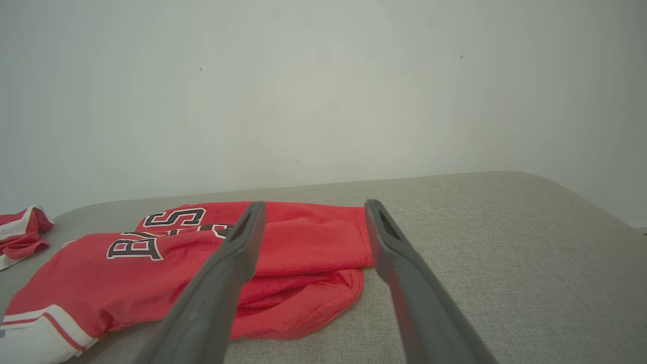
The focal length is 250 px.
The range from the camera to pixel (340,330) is 21 centimeters.
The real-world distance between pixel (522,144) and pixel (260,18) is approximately 64 centimeters.
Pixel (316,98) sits 56 centimeters from the camera.
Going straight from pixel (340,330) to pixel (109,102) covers 77 centimeters.
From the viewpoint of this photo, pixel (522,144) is 56 centimeters away.
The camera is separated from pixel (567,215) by 31 centimeters.
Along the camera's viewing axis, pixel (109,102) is 60 centimeters out.
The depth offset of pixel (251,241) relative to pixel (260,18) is -41 centimeters.
